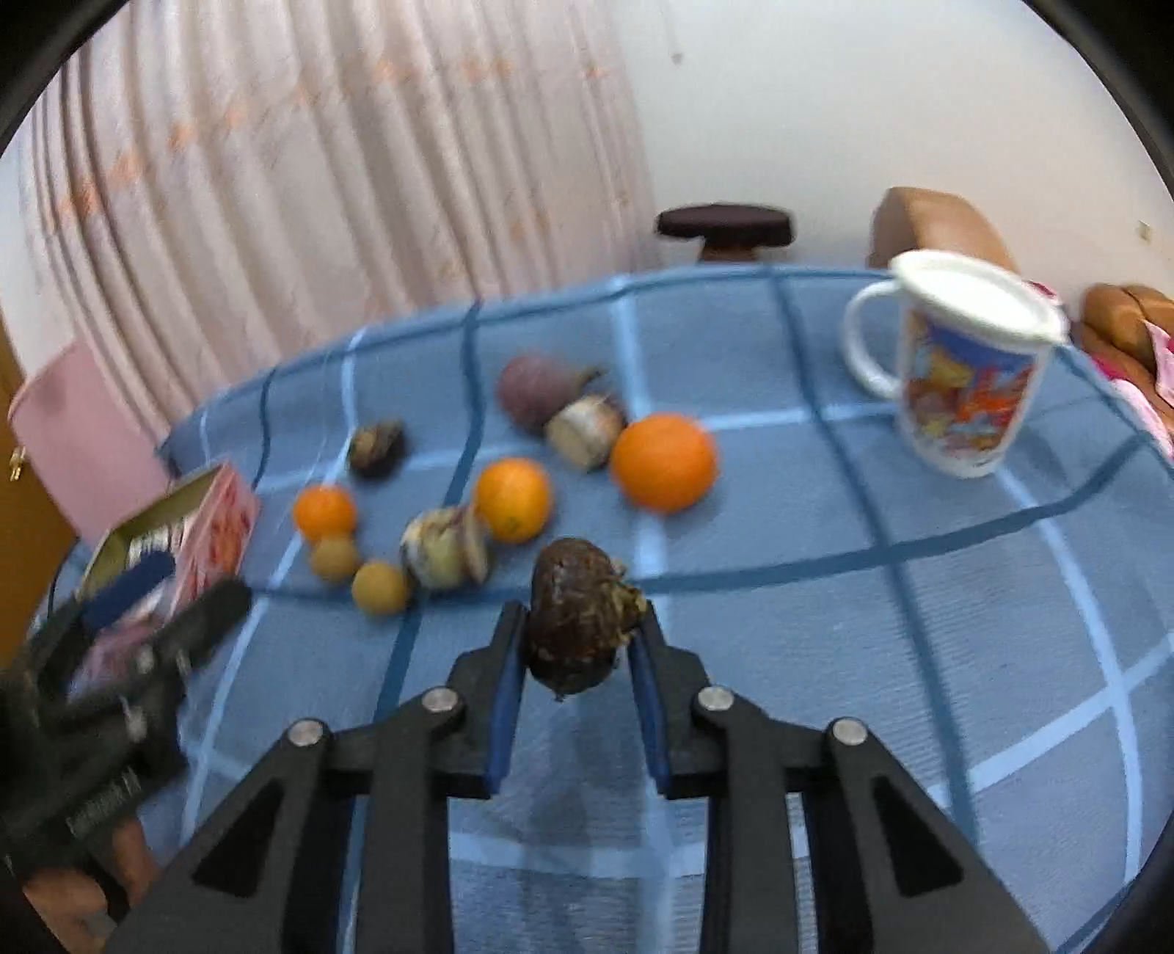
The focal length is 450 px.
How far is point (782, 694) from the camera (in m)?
0.13
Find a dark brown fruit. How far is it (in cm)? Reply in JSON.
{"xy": [575, 613], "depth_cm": 10.0}
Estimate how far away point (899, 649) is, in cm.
12.6
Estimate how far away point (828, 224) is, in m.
1.64
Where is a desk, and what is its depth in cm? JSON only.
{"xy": [880, 624], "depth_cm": 13.6}
